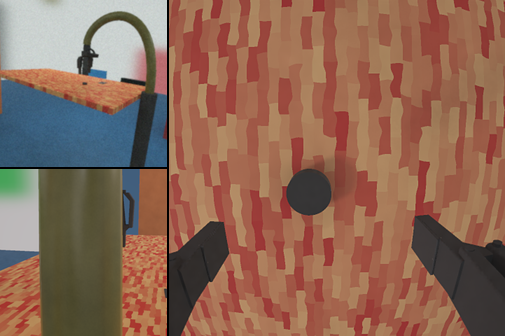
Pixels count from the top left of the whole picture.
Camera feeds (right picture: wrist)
- the cap at (309, 192) lateral displacement from the jaws: left 0.3 inches
- up/down move to align with the cap at (309, 192) (tool frame): up 0.2 inches
- approach-axis distance from the gripper tips to the cap at (309, 192): 2.6 inches
